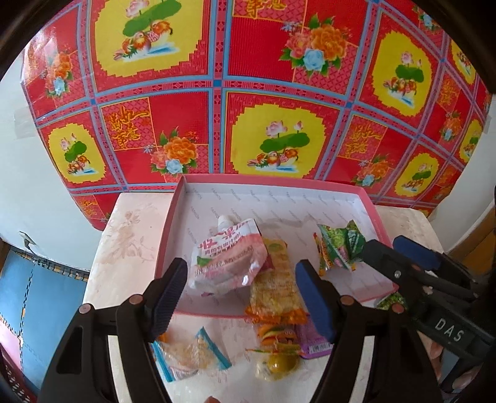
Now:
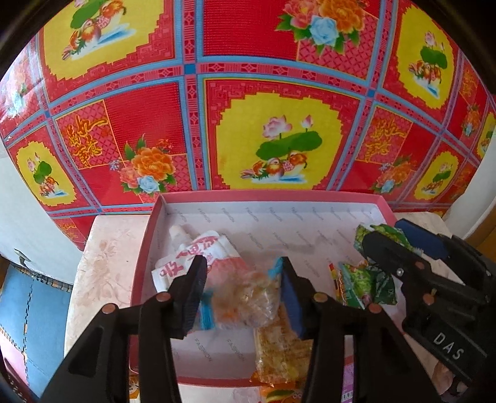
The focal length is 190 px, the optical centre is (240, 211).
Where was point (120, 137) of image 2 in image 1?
[157, 127]
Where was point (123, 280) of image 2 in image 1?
[146, 242]
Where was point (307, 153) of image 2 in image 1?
[298, 149]
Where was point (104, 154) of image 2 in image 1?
[141, 139]
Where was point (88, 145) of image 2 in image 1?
[128, 131]
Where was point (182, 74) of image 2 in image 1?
[212, 86]
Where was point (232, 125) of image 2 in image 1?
[244, 126]
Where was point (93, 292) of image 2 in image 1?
[118, 252]
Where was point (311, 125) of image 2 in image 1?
[301, 128]
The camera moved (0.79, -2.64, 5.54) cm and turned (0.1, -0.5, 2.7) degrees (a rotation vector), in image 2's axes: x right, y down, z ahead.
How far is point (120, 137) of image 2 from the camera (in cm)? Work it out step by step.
Match in image 1: (157, 127)
Lens distortion: too large to triangulate
Estimated depth ≈ 13.2 cm
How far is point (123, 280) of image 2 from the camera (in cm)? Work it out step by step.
Match in image 1: (146, 242)
Lens distortion: too large to triangulate
Estimated depth ≈ 15.6 cm
